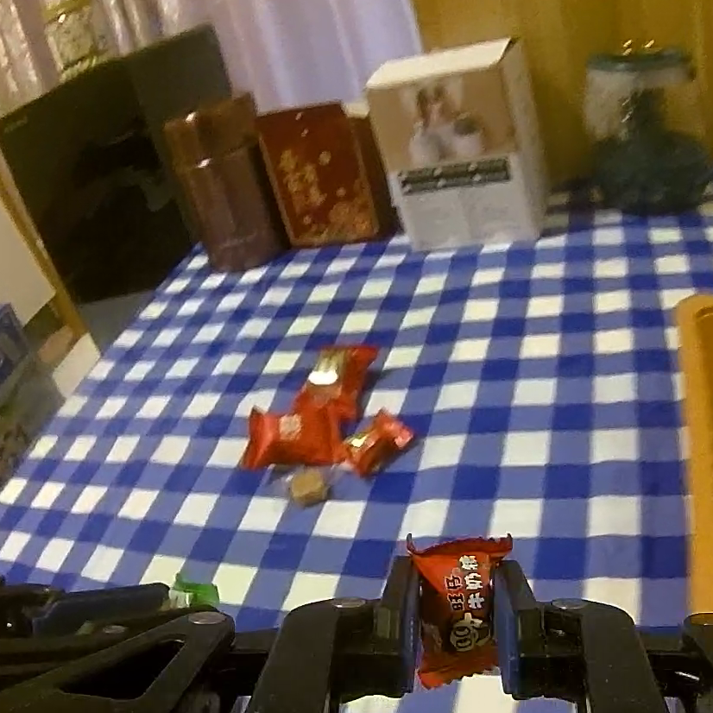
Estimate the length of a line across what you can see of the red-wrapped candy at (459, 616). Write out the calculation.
Physical size ≈ 3.1 cm
Edges: (459, 539), (459, 678)
Size in pixels = 678 − 539 = 139 px
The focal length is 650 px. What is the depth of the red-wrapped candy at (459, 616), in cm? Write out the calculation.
Distance = focal length × physical size / size in pixels = 650 × 3.1 / 139 = 14.5 cm
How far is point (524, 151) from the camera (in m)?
0.57
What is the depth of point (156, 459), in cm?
46.7
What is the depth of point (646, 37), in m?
0.58
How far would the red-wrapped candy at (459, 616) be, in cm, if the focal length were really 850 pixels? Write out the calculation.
Distance = focal length × physical size / size in pixels = 850 × 3.1 / 139 = 19.0 cm
